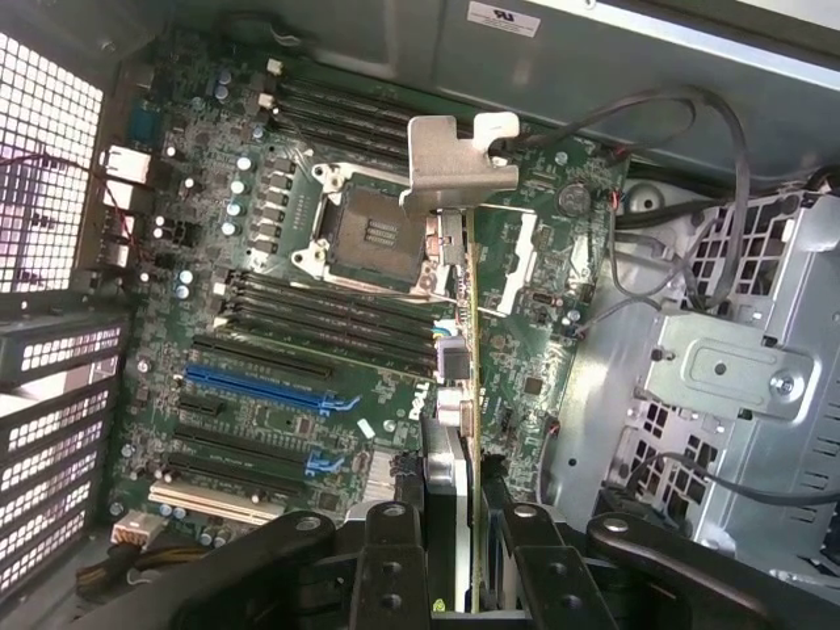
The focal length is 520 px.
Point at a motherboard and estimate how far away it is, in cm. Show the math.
Pixel: (302, 311)
Edges: (140, 273), (566, 375)
Apparent size = √((566 - 140)² + (375 - 273)²) = 438 px
Physical size ≈ 28.0 cm
Distance from the camera = focal length × physical size / apparent size = 520 × 28.0 / 438 = 33.2 cm
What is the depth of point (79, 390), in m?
0.292
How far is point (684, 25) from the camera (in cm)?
18.0
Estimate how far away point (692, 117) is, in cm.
25.3
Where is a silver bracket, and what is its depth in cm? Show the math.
Pixel: (713, 368)
Edges: (716, 415), (741, 324)
Apparent size = √((741 - 716)² + (415 - 324)²) = 94 px
Physical size ≈ 4.9 cm
Distance from the camera = focal length × physical size / apparent size = 520 × 4.9 / 94 = 27.1 cm
